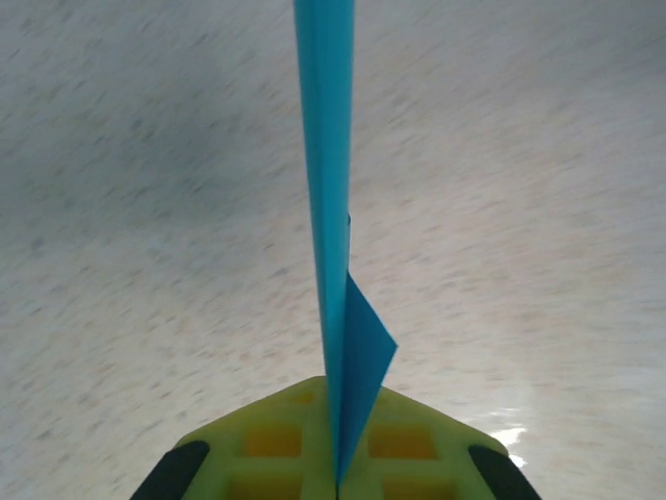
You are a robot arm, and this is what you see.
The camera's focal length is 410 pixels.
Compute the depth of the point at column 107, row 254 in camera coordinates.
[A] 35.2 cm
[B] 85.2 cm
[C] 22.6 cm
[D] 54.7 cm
[C] 22.6 cm
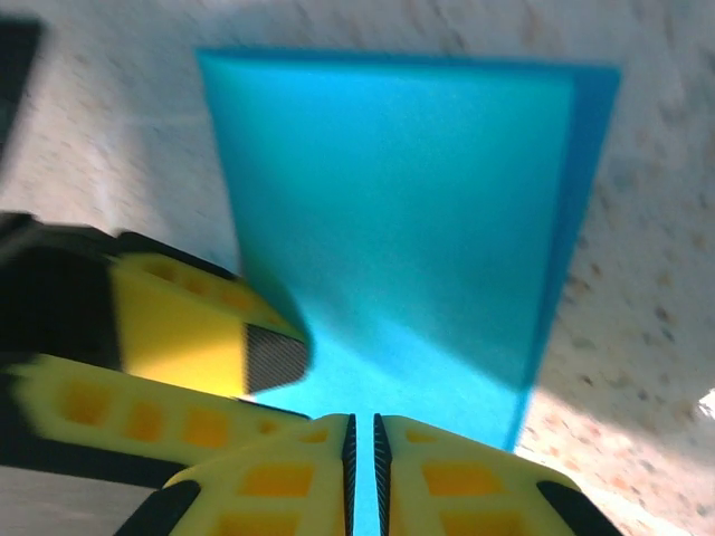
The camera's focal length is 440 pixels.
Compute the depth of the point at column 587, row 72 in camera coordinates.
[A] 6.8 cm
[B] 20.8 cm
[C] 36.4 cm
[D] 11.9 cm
[A] 6.8 cm
